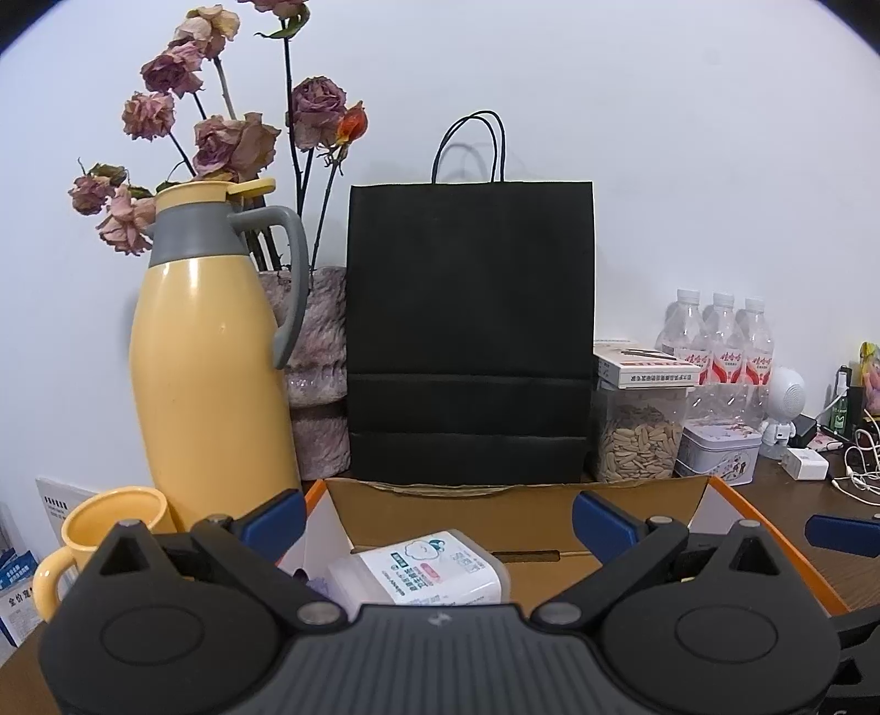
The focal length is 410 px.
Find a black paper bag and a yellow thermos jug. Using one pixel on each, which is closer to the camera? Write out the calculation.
Black paper bag: at (468, 321), depth ≈ 40.2 cm
Yellow thermos jug: at (209, 351), depth ≈ 26.1 cm
Comparison: 26.1 < 40.2
Closer: yellow thermos jug
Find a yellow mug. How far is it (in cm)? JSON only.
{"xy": [151, 500], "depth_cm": 25.6}
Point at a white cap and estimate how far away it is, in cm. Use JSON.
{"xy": [686, 296], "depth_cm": 44.9}
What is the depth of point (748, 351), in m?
0.45
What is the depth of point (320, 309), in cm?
40.7
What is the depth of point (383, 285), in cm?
40.1
